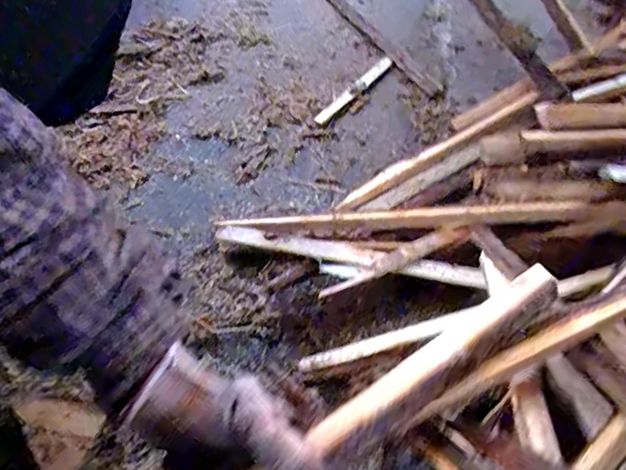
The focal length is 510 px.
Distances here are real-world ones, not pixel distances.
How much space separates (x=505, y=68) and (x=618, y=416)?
23.03 inches

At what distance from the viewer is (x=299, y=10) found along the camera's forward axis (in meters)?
0.910

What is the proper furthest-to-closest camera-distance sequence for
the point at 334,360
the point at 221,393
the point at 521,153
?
the point at 521,153 → the point at 334,360 → the point at 221,393

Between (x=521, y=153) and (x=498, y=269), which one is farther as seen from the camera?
(x=521, y=153)

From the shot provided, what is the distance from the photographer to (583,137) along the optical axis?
1.811 ft

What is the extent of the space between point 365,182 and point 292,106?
184mm

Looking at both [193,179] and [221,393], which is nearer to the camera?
[221,393]

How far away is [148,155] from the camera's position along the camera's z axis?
65.1cm

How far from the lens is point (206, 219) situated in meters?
0.590

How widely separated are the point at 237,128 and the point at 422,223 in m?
0.312

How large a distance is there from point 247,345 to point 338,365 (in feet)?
0.305

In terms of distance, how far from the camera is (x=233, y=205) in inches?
23.92

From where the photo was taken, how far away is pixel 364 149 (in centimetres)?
70.2

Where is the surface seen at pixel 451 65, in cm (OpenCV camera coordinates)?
(22.1, -27.0, 80.5)

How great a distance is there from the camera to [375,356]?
0.480 m

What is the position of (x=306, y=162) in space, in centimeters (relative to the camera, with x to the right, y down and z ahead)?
(-0.8, -9.7, 67.6)

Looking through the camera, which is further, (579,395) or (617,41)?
(617,41)

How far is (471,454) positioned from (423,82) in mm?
600

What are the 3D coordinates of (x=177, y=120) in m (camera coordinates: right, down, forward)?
(-0.187, -0.159, 0.700)

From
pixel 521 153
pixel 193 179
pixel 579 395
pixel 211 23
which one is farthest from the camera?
pixel 211 23

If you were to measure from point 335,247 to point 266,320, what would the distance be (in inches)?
4.05

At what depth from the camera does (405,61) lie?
2.714ft

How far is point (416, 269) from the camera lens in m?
0.507
